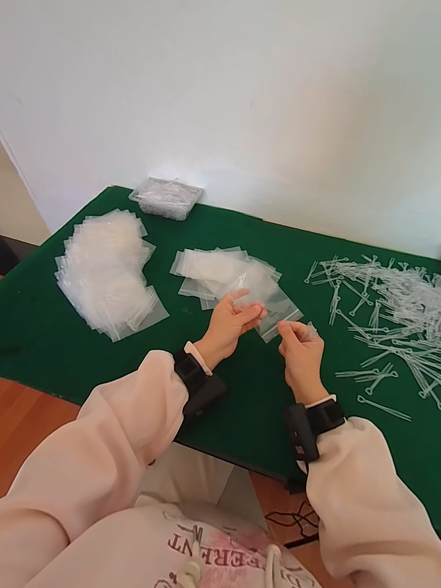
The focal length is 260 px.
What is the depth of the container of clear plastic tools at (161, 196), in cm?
76.3
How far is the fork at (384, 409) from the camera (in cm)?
45.1
